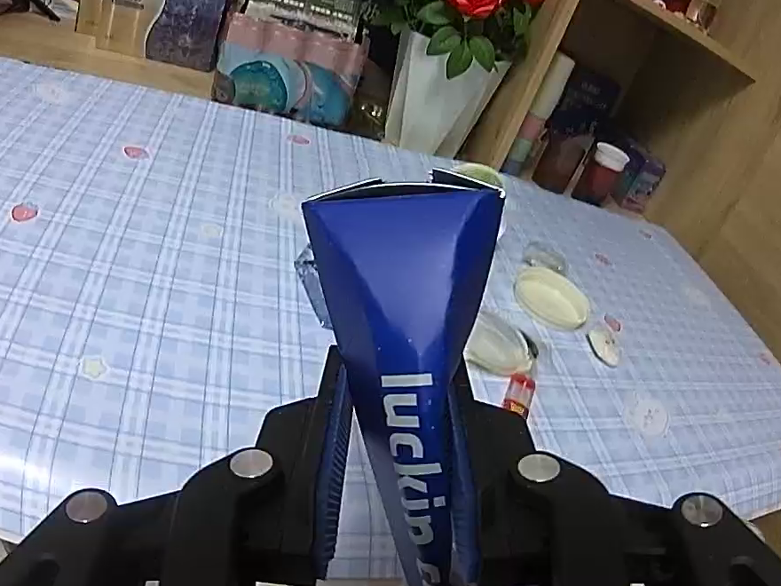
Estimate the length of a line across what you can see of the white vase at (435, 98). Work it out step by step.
True size ≈ 13.7 cm
Edges: (394, 85), (480, 112)
Apparent size = √((480 − 394)² + (112 − 85)²) = 90 px
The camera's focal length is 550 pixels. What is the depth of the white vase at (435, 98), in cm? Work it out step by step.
Distance = focal length × true size / apparent size = 550 × 13.7 / 90 = 83.7 cm
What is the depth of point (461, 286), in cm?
11.0
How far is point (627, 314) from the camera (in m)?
0.623
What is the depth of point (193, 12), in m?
0.798
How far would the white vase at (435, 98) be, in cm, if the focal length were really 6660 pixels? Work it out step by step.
Distance = focal length × true size / apparent size = 6660 × 13.7 / 90 = 1013.8 cm
